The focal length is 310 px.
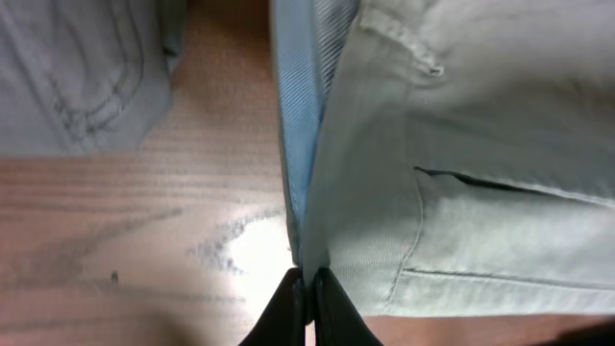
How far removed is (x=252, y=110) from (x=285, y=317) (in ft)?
0.49

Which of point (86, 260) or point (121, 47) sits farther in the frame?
point (86, 260)

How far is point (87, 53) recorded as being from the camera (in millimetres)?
129

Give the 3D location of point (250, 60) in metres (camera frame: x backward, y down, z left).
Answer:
(-0.185, -0.067, 0.035)

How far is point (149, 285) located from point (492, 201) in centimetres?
25.4

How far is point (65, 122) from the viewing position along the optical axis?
5.42 inches

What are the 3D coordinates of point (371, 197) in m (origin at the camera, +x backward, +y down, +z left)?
(-0.217, 0.017, -0.043)

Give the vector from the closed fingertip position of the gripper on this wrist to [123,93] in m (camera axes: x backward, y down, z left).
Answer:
(-0.043, -0.069, 0.082)

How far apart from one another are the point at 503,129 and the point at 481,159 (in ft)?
0.09

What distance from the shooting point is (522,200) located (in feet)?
0.78

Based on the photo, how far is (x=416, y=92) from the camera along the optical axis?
21.1cm

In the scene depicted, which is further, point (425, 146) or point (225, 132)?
point (425, 146)

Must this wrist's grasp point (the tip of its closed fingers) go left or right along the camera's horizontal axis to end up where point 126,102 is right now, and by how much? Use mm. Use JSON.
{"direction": "left", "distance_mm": 82}

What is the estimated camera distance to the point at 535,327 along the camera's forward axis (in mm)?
337

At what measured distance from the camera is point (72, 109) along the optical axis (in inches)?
5.36

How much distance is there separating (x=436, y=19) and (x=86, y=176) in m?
0.24

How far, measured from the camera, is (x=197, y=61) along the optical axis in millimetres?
178

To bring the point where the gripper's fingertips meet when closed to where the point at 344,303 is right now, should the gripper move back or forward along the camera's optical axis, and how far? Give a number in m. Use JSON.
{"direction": "back", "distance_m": 0.026}

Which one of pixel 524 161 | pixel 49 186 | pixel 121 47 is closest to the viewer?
pixel 121 47

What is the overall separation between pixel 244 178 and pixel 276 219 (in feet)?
0.12

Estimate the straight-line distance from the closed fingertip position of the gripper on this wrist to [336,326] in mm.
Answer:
36

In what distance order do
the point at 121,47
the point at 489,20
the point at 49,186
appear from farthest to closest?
the point at 489,20, the point at 49,186, the point at 121,47

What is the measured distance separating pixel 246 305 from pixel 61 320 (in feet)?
0.39

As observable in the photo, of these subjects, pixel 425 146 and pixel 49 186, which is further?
pixel 425 146

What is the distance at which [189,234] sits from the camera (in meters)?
0.21

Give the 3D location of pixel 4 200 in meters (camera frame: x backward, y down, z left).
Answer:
(-0.173, 0.015, 0.171)

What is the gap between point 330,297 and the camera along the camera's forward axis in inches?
2.84
